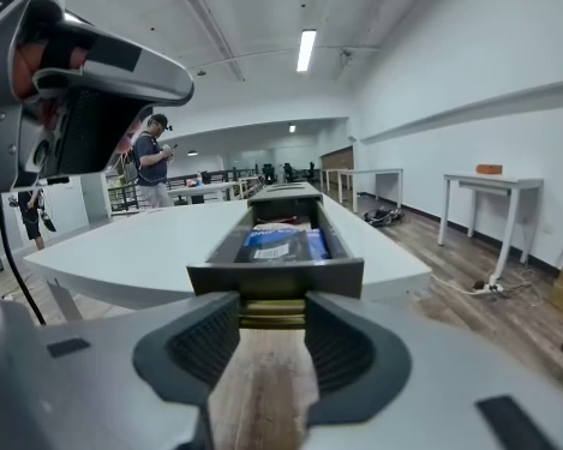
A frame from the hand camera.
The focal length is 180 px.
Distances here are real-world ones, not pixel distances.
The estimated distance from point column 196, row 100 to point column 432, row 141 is 5.2 metres.
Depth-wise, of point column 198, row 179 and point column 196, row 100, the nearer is point column 198, row 179.
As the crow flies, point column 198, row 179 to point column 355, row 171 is 2.5 metres.
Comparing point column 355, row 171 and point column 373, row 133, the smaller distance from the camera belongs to point column 355, row 171.
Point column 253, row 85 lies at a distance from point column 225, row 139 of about 1.9 metres.
